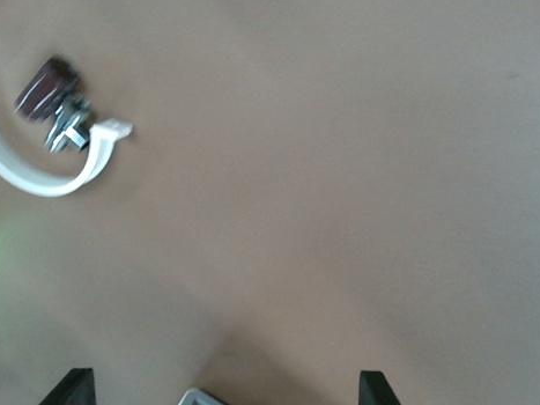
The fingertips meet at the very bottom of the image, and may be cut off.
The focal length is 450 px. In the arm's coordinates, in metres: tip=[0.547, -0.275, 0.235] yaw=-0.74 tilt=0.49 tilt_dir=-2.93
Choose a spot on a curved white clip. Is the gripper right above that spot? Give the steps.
Curved white clip: at (36, 182)
Spot straight below the gripper: (327, 170)
Offset right in the image ≈ -0.290 m
Offset up in the image ≈ -0.036 m
Image right, in the arm's axes = (cos(yaw), sin(yaw)) = (cos(-0.74), sin(-0.74)) = (0.738, -0.674)
Image up, in the arm's axes = (-sin(yaw), cos(yaw)) = (0.674, 0.738)
Move = offset right × image right + offset up × image up = -0.290 × (0.738, -0.674) + (-0.036) × (0.674, 0.738) = (-0.238, 0.169) m
New position = tip + move = (0.547, -0.275) + (-0.238, 0.169) = (0.309, -0.106) m
Length of the move = √((-0.238)² + 0.169²) = 0.292 m
Lined up (within 0.02 m)? 0.292 ≥ 0.02, so no
